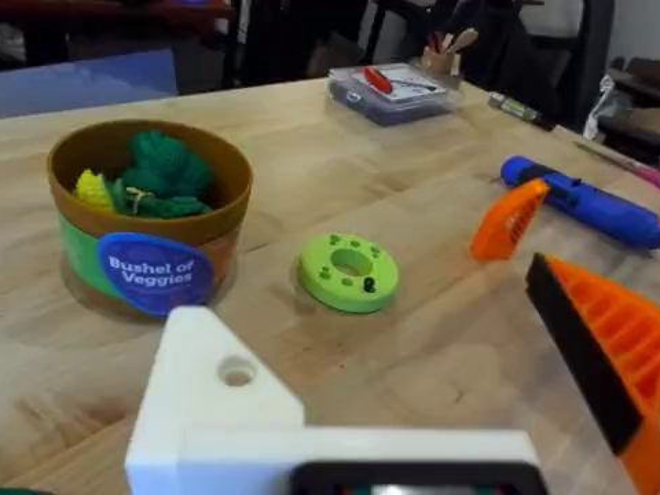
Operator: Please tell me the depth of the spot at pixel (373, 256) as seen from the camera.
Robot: roughly 457 mm
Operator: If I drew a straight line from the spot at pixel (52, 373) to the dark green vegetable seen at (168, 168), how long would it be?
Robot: roughly 159 mm
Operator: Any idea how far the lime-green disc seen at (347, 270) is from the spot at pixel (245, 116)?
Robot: roughly 333 mm
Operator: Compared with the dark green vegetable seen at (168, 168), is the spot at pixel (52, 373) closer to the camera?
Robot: yes
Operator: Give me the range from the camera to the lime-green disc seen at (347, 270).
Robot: roughly 451 mm
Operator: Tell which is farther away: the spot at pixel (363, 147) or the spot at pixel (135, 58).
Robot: the spot at pixel (135, 58)
